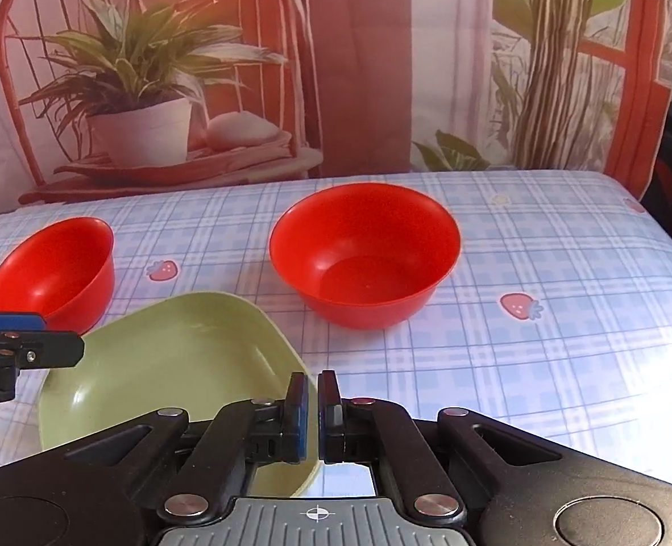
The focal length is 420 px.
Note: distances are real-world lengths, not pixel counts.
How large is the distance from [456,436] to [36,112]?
606 millimetres

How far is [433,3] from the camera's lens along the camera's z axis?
386 mm

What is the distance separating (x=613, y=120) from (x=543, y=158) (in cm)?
11.9

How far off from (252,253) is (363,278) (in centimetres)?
9.5

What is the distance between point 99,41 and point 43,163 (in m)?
0.22

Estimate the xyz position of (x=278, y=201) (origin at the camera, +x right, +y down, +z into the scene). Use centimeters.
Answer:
(-5.3, -6.7, 39.2)

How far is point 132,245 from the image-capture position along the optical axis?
357mm

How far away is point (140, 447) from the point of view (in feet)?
0.23

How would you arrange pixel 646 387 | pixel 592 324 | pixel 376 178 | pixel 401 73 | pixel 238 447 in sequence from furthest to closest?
pixel 401 73 > pixel 376 178 > pixel 592 324 > pixel 646 387 > pixel 238 447

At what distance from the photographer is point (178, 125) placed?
476 mm

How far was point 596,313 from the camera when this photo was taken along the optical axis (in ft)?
0.87

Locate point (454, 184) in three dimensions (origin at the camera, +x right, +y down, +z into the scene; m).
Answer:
(0.115, -0.086, 0.397)

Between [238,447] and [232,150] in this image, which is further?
[232,150]

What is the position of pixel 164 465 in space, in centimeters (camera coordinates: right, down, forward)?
(-3.2, 3.7, 7.1)

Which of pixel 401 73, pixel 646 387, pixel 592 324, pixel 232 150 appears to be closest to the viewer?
pixel 646 387

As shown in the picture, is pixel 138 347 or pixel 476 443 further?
pixel 138 347

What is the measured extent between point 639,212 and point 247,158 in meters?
0.47

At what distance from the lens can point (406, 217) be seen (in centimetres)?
29.6

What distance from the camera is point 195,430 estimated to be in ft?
0.28

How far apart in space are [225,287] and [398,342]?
0.442 feet

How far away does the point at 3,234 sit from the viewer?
39.8cm

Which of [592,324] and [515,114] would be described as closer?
[592,324]

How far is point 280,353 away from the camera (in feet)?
0.76
